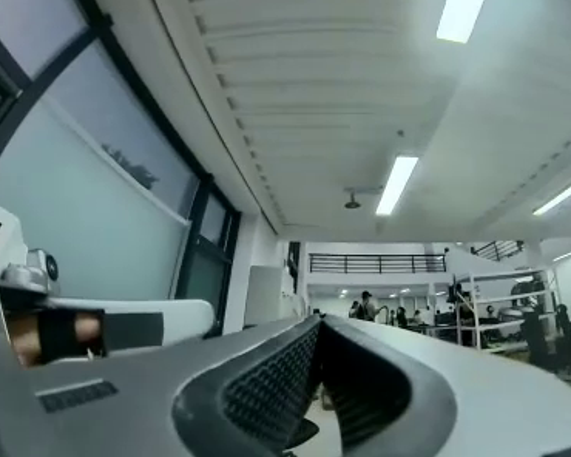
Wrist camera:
Is distance camera to point [391, 147] smaller than 4 m?
Answer: yes
Has point [119, 181] got more than 0.6 m of space between it and the camera?
Answer: yes
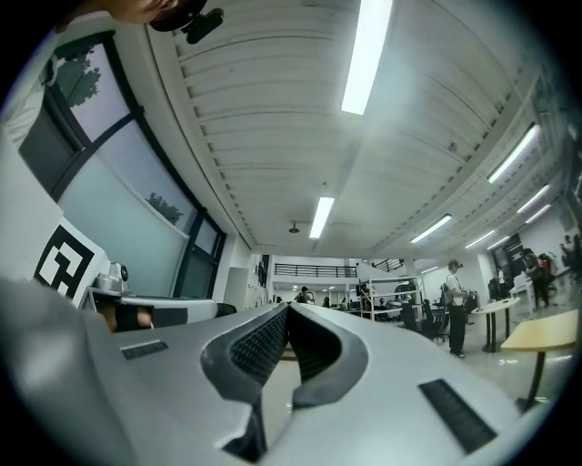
Is distance camera to point [296, 151] smaller than 3 m?
Answer: yes
Has point [207, 235] got more than 5 m of space between it and the camera?
Answer: no
